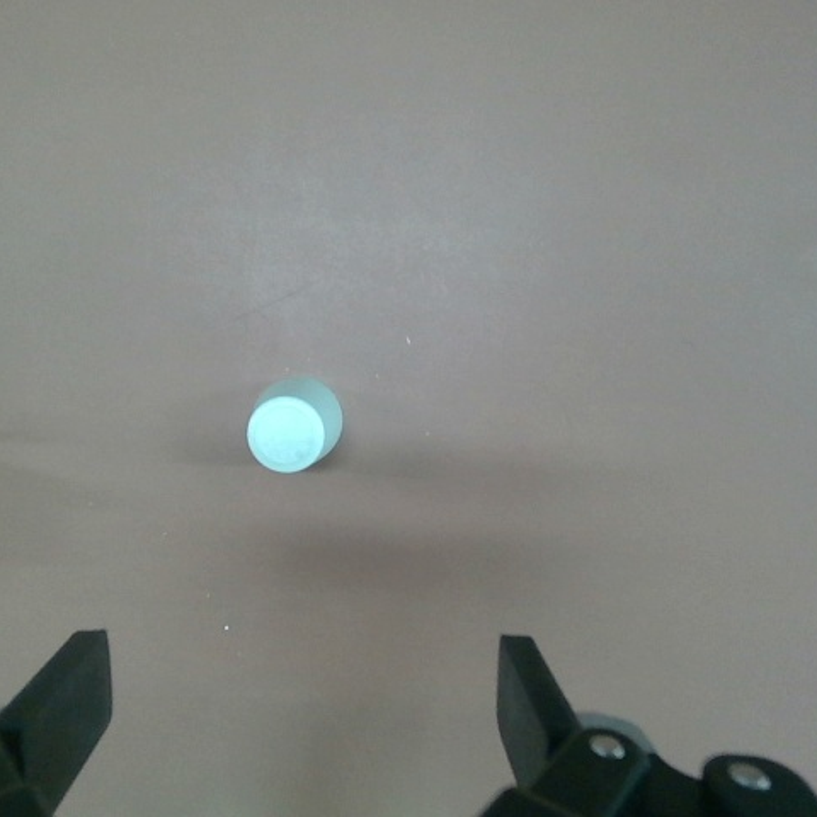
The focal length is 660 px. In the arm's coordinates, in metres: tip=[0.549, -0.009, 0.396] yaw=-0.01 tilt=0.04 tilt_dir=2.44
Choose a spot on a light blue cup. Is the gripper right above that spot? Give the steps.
Light blue cup: pixel (295, 424)
Spot straight below the gripper: (353, 439)
Gap right in the image ≈ -0.040 m
Gap up in the image ≈ 0.023 m
Image right, in the arm's axes = (cos(yaw), sin(yaw)) = (cos(-0.01), sin(-0.01)) = (1.000, -0.010)
Image up, in the arm's axes = (-sin(yaw), cos(yaw)) = (0.010, 1.000)
Move = gap right × image right + gap up × image up = -0.040 × (1.000, -0.010) + 0.023 × (0.010, 1.000) = (-0.040, 0.023) m
New position = tip + move = (0.549, -0.009) + (-0.040, 0.023) = (0.509, 0.014) m
Distance to move = √((-0.040)² + 0.023²) = 0.046 m
Lined up (within 0.02 m)? 0.046 ≥ 0.02, so no
